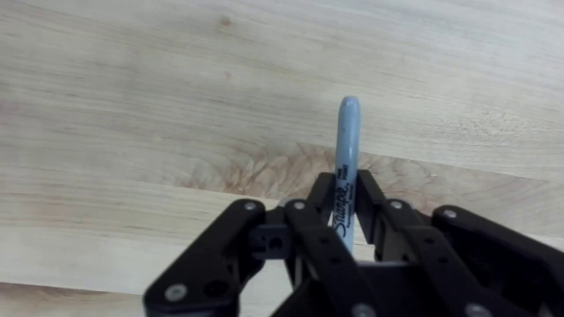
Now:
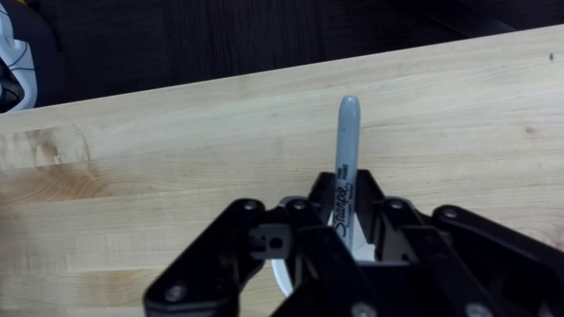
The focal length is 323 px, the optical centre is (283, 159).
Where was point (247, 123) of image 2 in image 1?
out of view
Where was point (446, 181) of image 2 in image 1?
[99, 64]
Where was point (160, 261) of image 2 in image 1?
out of view
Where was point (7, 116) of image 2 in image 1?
out of view
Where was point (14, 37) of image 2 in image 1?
out of view
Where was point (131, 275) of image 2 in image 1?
out of view
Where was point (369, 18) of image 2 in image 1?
out of view
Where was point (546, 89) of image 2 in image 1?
out of view
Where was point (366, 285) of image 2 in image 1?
on the gripper
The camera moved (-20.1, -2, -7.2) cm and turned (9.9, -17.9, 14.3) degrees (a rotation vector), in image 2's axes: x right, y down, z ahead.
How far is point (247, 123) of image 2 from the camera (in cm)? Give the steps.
Match in image 1: out of view, so can't triangulate
Depth: about 32.9 cm
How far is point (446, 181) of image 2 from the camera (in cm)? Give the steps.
Match in image 1: (99, 64)
Lens distortion: small
With the camera's turn undone = (99, 64) rotated by (-9.9, 17.9, -14.3) degrees = (209, 159)
Disparity in x = 209 - 446 = -237 px
Pixels from centre = 209 - 283 = -74 px
Depth = (focal length * move right - pixels from centre * move ahead) / disparity = (323 * (-20.1) - (-74) * (-7.2)) / (-237) = (-6492.3 - 532.8) / (-237) = -7025.1 / (-237) = 29.6 cm
